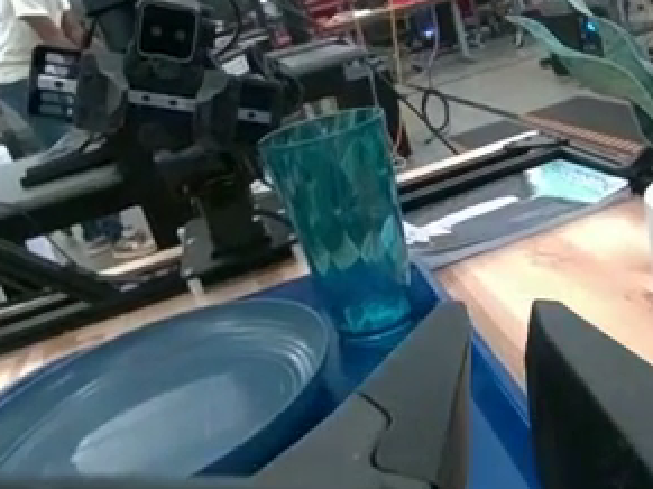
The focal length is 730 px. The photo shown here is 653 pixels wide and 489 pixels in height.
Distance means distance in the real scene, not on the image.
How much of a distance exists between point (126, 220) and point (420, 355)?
1.237 m

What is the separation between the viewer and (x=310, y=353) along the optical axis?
1.708 feet

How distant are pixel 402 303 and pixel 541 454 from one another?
0.459 meters

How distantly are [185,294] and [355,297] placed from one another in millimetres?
300

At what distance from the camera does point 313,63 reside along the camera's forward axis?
1.285 meters

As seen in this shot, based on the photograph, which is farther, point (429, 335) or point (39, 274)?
point (39, 274)

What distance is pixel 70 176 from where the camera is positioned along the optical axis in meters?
1.299

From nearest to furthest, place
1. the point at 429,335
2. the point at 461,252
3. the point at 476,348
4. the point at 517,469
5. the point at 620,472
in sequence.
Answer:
the point at 620,472
the point at 429,335
the point at 517,469
the point at 476,348
the point at 461,252

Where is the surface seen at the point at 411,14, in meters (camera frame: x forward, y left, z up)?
(4.863, -0.588, 1.568)

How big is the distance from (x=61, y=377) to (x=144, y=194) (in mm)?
661

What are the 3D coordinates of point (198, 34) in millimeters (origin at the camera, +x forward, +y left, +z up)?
(598, 101, 170)

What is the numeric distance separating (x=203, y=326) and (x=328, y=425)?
551mm

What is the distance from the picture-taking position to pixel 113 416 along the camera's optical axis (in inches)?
22.42

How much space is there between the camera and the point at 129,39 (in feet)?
2.063

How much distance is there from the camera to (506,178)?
818 millimetres

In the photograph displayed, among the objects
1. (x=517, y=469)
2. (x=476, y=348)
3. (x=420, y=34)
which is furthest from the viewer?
(x=420, y=34)

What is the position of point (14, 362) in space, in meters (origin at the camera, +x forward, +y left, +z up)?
(0.755, 0.297, -0.113)

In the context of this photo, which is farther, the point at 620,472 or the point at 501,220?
the point at 501,220

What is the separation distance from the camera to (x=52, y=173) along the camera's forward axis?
4.296ft

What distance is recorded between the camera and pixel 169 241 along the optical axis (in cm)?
118.3

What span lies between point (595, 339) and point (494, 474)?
292 mm

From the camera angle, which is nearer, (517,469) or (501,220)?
(517,469)

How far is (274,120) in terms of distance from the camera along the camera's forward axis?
61.6 centimetres
